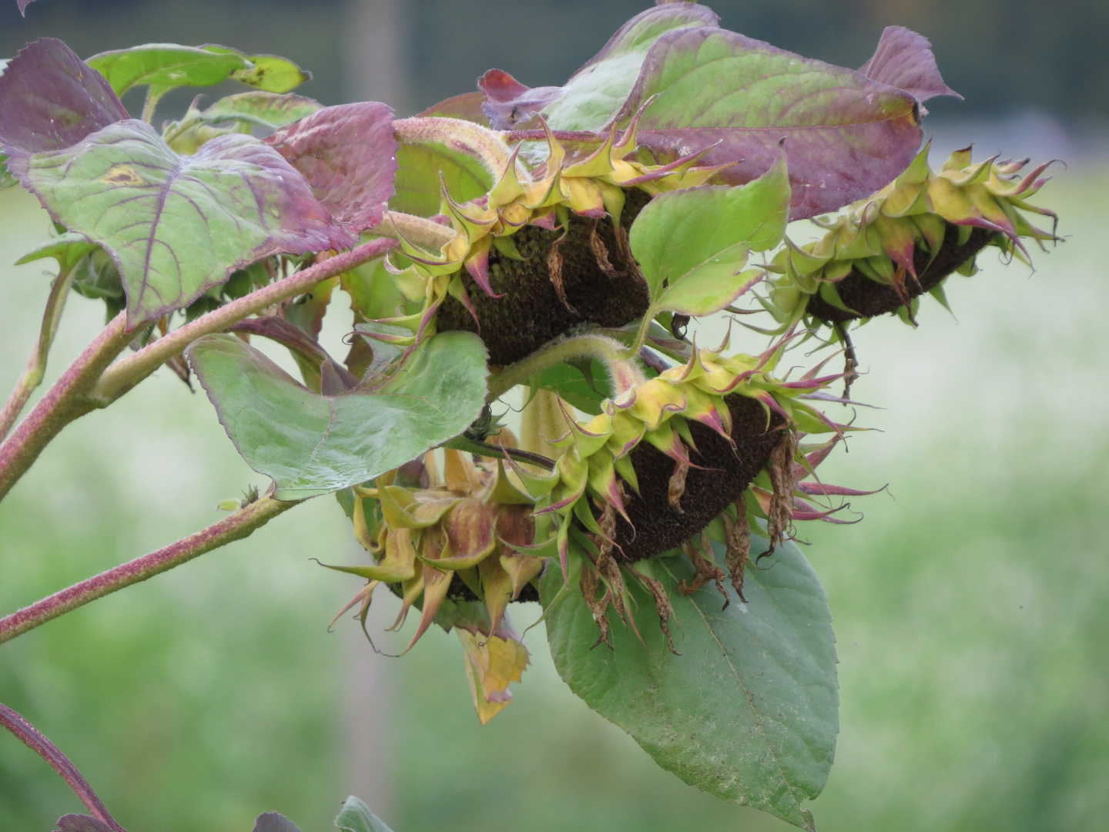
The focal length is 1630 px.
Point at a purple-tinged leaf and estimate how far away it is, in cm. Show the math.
Position in the image: (179, 209)
Opposite edges: (12, 170), (348, 233)
Apparent size = √((348 - 12)² + (233 - 170)²) = 342 px
Actual size ≈ 7.8 cm
Depth = focal length × actual size / apparent size = 1630 × 7.8 / 342 = 37.2 cm
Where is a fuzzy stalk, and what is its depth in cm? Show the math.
Position in the image: (564, 356)
Opposite edges: (489, 378), (637, 350)
Apparent size = √((637 - 489)² + (378 - 350)²) = 151 px
Actual size ≈ 3.8 cm
Depth = focal length × actual size / apparent size = 1630 × 3.8 / 151 = 41.0 cm
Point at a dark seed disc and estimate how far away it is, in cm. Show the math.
Position in the image: (539, 293)
Opposite edges: (439, 330), (648, 199)
Apparent size = √((648 - 439)² + (330 - 199)²) = 247 px
Actual size ≈ 6.1 cm
Depth = focal length × actual size / apparent size = 1630 × 6.1 / 247 = 40.3 cm
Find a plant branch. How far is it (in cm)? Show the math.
Position in the image: (229, 317)
Opposite edges: (95, 390), (393, 239)
Apparent size = √((393 - 95)² + (390 - 239)²) = 334 px
Actual size ≈ 8.7 cm
Depth = focal length × actual size / apparent size = 1630 × 8.7 / 334 = 42.5 cm
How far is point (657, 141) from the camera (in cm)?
43.2
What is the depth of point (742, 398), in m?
0.386
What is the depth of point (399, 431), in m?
0.382
